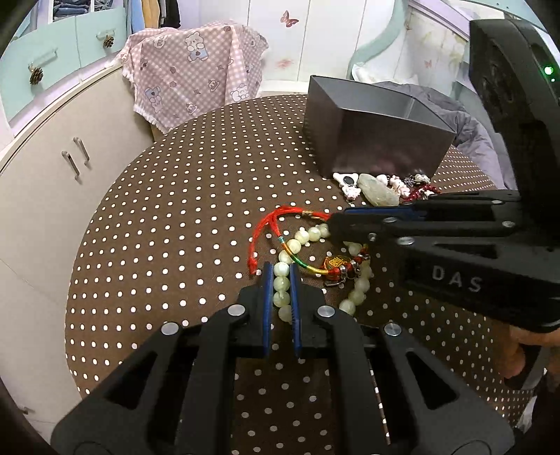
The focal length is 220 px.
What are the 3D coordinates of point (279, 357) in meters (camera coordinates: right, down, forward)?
(-0.001, 0.073, 0.094)

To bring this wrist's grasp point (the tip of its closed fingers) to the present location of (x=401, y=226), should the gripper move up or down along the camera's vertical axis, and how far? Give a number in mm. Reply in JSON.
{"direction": "up", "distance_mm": 30}

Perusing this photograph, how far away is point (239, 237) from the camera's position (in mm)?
141

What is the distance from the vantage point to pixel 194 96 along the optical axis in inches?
29.35

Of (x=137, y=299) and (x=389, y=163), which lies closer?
(x=137, y=299)

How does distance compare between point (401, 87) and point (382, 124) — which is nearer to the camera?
point (382, 124)

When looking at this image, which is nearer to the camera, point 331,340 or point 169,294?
point 331,340

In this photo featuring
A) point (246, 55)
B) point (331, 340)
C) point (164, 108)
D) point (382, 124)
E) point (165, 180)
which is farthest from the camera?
point (246, 55)

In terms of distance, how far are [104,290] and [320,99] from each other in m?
0.226

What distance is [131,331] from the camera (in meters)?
0.090

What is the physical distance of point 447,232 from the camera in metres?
0.068

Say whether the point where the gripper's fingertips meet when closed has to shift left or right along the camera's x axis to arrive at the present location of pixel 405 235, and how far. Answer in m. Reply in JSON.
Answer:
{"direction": "right", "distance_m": 0.055}

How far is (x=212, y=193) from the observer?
0.165 meters

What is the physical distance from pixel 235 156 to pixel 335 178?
0.095m

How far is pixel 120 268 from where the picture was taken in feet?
0.375

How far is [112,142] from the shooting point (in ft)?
1.913

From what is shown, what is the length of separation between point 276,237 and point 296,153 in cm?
10.1

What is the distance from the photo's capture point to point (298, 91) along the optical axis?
120.9 cm

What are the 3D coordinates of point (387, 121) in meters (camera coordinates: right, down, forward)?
(0.085, -0.076, 0.147)

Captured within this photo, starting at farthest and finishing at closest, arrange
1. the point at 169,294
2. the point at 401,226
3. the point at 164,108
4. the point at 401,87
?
the point at 401,87 > the point at 164,108 > the point at 169,294 > the point at 401,226

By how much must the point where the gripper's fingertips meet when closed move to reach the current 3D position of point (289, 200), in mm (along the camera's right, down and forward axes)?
(7, -48, 36)

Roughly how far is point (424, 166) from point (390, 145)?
0.058 m

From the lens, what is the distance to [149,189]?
16.2 centimetres

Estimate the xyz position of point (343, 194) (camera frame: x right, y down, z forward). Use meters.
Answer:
(0.052, -0.019, 0.176)

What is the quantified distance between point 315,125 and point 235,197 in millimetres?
103

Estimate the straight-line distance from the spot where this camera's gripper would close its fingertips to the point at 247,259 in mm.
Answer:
22
